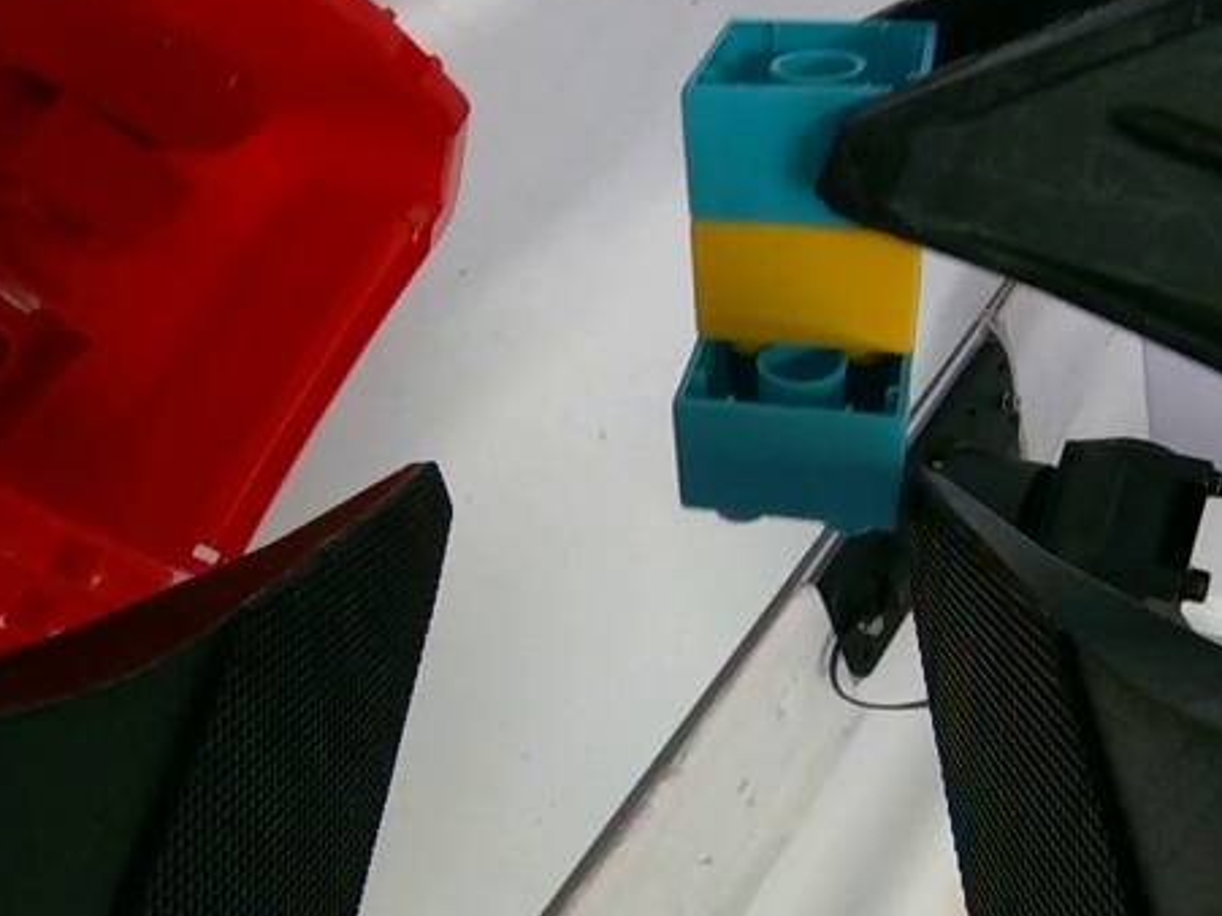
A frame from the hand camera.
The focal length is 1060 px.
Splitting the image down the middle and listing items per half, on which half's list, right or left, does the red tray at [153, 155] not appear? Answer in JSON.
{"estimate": "right"}

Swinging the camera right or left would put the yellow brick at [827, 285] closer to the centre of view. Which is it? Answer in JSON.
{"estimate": "right"}

